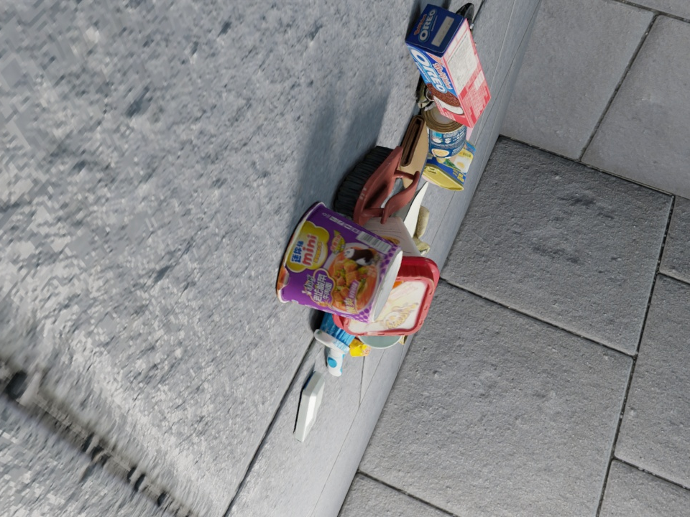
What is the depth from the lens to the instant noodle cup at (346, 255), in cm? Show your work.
Opposite edges: (286, 246), (390, 291)
Real size across the line of sight ~ 11.5 cm
Size in pixels = sqrt((390 - 286)**2 + (291 - 246)**2) = 113 px
Focal length ~ 660 px
Depth = focal length * real size / size in pixels = 660 * 11.5 / 113 = 67.2 cm
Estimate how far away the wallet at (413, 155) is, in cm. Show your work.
Opposite edges: (415, 115), (406, 187)
Real size across the line of sight ~ 11.3 cm
Size in pixels = sqrt((415 - 406)**2 + (187 - 115)**2) = 73 px
Depth = focal length * real size / size in pixels = 660 * 11.3 / 73 = 102.2 cm
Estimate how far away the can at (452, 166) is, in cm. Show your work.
Opposite edges: (467, 141), (451, 190)
Real size across the line of sight ~ 9.3 cm
Size in pixels = sqrt((467 - 451)**2 + (190 - 141)**2) = 52 px
Depth = focal length * real size / size in pixels = 660 * 9.3 / 52 = 118.0 cm
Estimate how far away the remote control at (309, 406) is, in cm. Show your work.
Opposite edges: (317, 371), (299, 441)
Real size across the line of sight ~ 11.1 cm
Size in pixels = sqrt((317 - 299)**2 + (441 - 371)**2) = 72 px
Depth = focal length * real size / size in pixels = 660 * 11.1 / 72 = 101.8 cm
